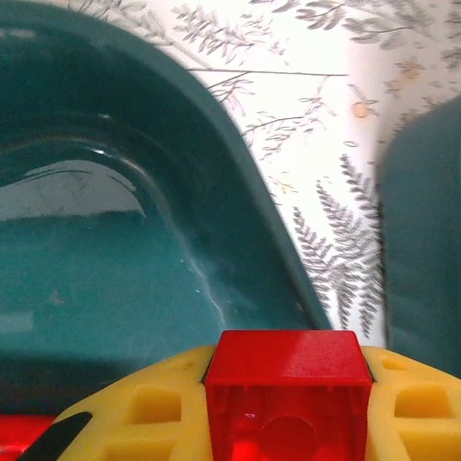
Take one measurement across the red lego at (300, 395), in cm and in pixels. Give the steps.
Actual size ≈ 2.9 cm
Edge pixels: (206, 395), (369, 395)
Size in pixels = 369 − 206 = 163 px
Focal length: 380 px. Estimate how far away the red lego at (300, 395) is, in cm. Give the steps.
Distance = focal length × actual size / size in pixels = 380 × 2.9 / 163 = 6.8 cm
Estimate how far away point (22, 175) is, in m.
0.126
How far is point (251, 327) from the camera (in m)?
0.147
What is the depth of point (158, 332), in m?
0.145
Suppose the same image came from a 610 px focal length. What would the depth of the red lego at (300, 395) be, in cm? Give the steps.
Distance = focal length × actual size / size in pixels = 610 × 2.9 / 163 = 10.9 cm
